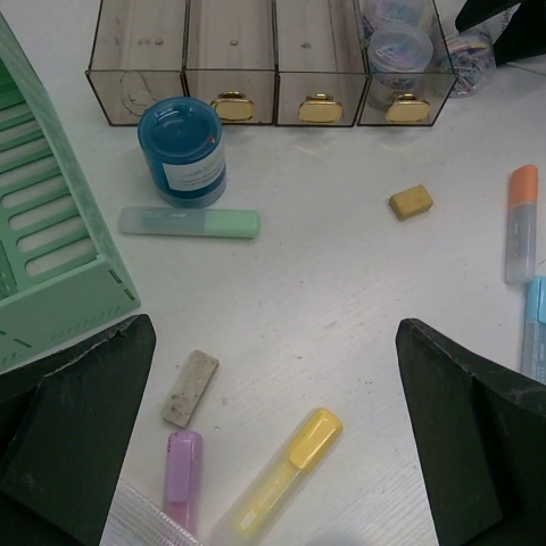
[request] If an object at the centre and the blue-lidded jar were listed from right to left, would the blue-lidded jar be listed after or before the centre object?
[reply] after
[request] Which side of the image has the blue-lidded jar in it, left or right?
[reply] left
